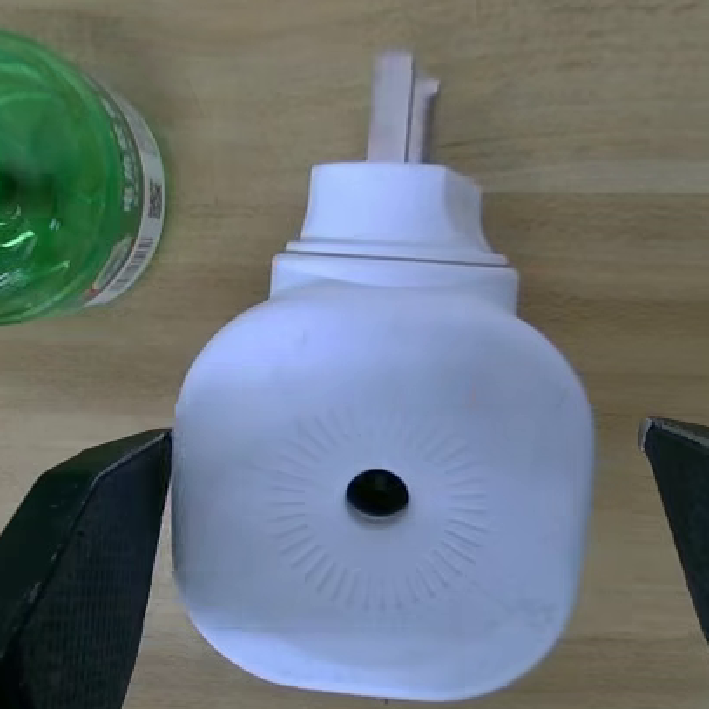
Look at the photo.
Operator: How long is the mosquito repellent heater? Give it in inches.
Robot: Approximately 3.9 inches
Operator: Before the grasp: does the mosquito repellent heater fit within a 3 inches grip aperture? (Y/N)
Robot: Y
